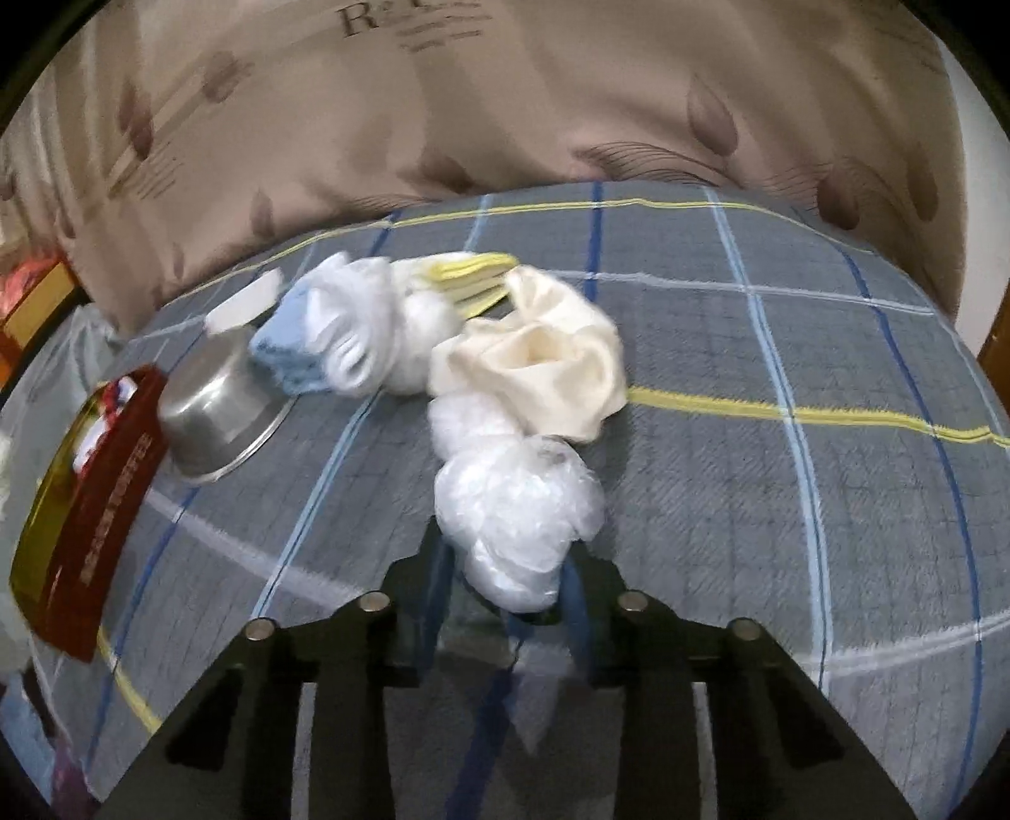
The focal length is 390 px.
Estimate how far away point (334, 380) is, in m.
0.15
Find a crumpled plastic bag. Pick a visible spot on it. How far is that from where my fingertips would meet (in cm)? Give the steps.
Where the fingertips would meet: pixel (505, 537), depth ~ 12.9 cm
Crumpled plastic bag: pixel (514, 511), depth ~ 10.2 cm
Forward = object depth - fingertip depth = 10.2 - 12.9 = -2.7 cm
Right of the fingertips ~ 0.2 cm
Down from the fingertips ~ -1.5 cm
Total distance = sqrt(forward**2 + right**2 + down**2) = sqrt((-2.7)**2 + 0.2**2 + (-1.5)**2) = 3.1 cm
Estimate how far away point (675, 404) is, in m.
0.16
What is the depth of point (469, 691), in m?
0.10
